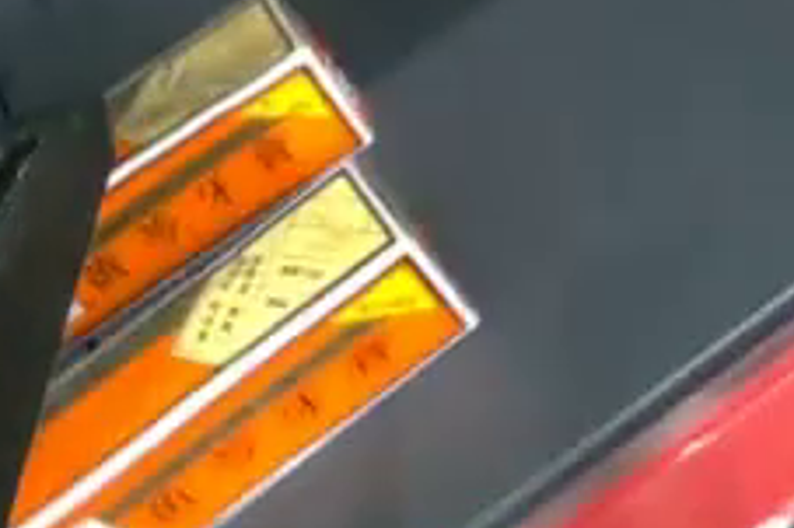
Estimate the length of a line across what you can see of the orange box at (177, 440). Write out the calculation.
True size: about 5.5 cm
Edge pixels: (102, 343), (231, 509)
Apparent size = sqrt((231 - 102)^2 + (509 - 343)^2) = 210 px
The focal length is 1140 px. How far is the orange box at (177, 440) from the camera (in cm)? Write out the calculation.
Depth = focal length * true size / apparent size = 1140 * 5.5 / 210 = 29.9 cm
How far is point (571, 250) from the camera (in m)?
0.314
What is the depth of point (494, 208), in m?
0.333
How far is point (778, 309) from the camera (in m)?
0.279
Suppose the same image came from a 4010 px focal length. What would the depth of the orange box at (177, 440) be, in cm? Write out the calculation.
Depth = focal length * true size / apparent size = 4010 * 5.5 / 210 = 105.0 cm
